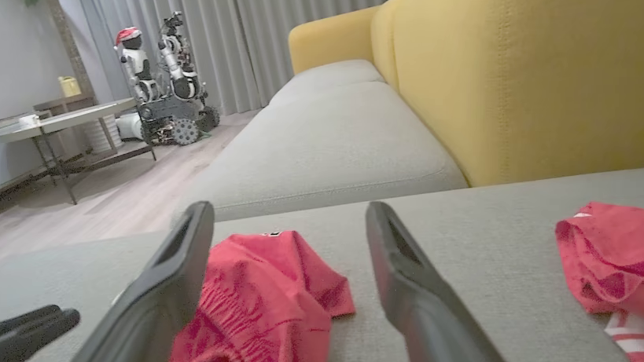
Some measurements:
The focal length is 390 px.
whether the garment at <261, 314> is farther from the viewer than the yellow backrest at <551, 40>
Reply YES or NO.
NO

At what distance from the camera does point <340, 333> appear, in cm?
Approximately 28.7 cm

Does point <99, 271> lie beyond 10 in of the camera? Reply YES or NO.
YES

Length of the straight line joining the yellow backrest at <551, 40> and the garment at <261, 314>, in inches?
Approximately 20.9 in

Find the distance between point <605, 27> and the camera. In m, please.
Approximately 0.521 m

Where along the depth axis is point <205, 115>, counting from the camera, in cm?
Approximately 320.7 cm

